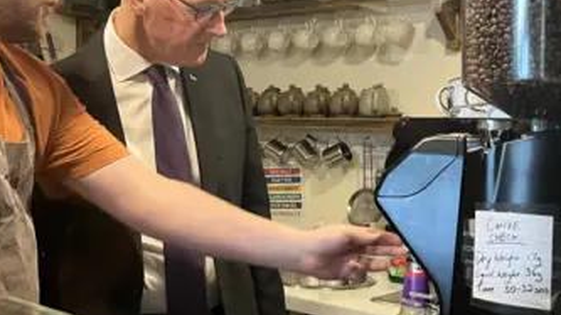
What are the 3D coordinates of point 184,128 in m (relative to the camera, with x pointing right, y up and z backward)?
(-0.13, 0.04, -1.17)

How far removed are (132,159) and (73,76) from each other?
0.21 m

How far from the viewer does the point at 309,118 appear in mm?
2252

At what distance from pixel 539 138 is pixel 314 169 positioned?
5.36 ft

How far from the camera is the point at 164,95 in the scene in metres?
1.14

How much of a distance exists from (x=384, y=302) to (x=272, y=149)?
0.52 meters

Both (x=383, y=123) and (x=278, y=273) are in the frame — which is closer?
(x=278, y=273)

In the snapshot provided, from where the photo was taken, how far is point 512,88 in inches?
25.2

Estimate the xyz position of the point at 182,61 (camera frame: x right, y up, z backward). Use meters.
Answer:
(-0.13, 0.12, -1.10)

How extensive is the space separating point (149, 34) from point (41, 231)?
0.95ft

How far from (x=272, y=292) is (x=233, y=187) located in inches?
10.1

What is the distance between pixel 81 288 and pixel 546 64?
0.61 metres

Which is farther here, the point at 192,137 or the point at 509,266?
the point at 192,137

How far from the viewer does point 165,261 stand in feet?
3.66

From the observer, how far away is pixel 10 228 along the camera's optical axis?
2.59ft

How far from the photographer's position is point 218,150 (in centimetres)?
128

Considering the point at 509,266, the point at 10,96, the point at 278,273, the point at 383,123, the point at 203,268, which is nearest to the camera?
the point at 509,266

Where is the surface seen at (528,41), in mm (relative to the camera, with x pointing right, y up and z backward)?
(177, 83, -626)

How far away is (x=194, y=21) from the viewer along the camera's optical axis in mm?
1034

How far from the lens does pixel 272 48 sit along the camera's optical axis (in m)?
2.07

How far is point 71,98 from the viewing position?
1.02 m

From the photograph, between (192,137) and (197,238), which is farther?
(192,137)

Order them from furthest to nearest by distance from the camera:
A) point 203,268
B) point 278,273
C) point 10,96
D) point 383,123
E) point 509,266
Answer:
1. point 383,123
2. point 278,273
3. point 203,268
4. point 10,96
5. point 509,266
